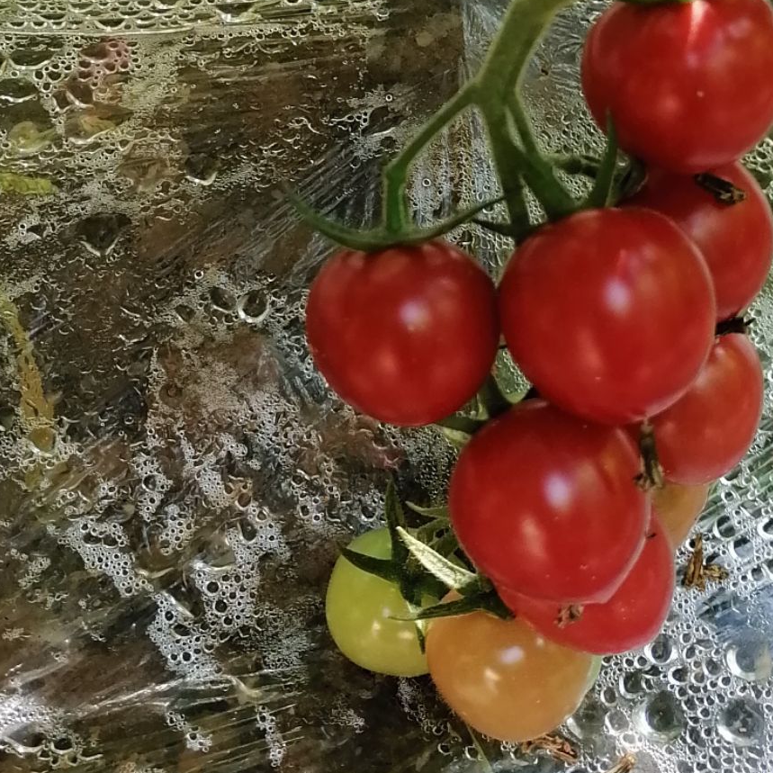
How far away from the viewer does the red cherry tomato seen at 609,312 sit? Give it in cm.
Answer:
Approx. 20.3 centimeters.
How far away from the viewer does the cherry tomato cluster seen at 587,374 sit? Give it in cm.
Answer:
Approx. 20.7 centimeters.
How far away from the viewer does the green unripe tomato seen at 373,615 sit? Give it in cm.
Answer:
Approx. 27.2 centimeters.
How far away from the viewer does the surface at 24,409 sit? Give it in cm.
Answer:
Approx. 28.4 centimeters.
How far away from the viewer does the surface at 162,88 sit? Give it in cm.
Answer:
Approx. 30.3 centimeters.
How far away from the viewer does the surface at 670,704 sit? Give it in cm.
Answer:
Approx. 29.0 centimeters.
